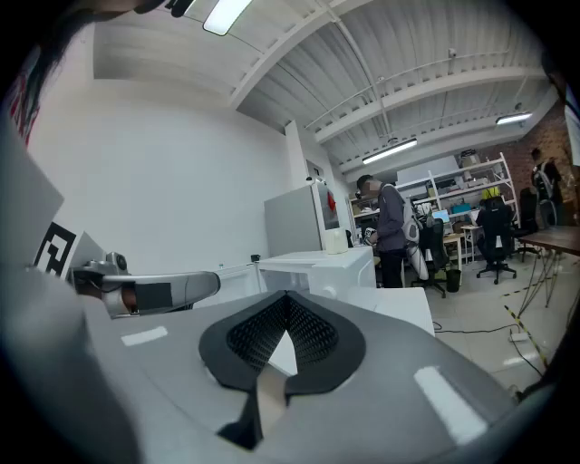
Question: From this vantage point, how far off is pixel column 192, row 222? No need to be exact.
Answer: The depth is 3 ft.

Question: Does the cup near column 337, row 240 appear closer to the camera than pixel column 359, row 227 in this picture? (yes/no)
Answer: yes

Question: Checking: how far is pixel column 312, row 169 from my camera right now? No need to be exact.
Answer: 6 ft.

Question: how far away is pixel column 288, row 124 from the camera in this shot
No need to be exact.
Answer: It's 6 ft away.

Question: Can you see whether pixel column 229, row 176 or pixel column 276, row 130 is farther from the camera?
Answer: Pixel column 276, row 130, by depth.

